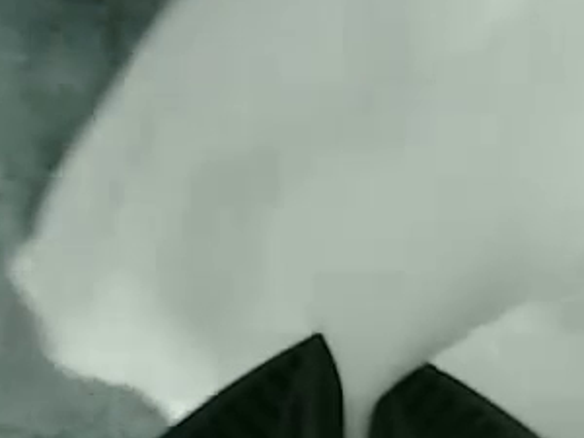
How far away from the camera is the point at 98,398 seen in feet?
0.594

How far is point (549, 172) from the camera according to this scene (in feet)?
0.489

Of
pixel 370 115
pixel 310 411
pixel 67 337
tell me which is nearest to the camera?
pixel 310 411

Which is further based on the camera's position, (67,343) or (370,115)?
(67,343)

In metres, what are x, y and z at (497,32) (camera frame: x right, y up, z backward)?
(0.034, 0.031, -0.141)

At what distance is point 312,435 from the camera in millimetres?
119

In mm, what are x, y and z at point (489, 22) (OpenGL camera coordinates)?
(32, 32, -141)

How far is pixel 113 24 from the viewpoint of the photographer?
0.495ft

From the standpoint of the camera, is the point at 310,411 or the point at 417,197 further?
the point at 417,197

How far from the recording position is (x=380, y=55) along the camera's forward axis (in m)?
0.144

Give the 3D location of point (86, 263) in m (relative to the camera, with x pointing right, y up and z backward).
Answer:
(-0.036, -0.008, -0.163)

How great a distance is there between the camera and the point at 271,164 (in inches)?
6.06

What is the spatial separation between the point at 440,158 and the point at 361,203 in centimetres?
1.6

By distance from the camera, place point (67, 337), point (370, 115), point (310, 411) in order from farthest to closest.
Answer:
point (67, 337)
point (370, 115)
point (310, 411)

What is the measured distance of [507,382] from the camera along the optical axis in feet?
0.517

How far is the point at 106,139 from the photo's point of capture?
0.156 metres

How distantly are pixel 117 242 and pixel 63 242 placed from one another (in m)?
0.011

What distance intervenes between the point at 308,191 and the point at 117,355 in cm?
4.9

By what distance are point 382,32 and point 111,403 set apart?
92 millimetres

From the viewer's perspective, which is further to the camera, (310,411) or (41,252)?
(41,252)

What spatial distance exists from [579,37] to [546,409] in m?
0.067

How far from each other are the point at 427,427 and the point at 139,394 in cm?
8.0

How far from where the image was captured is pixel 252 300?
6.39 inches
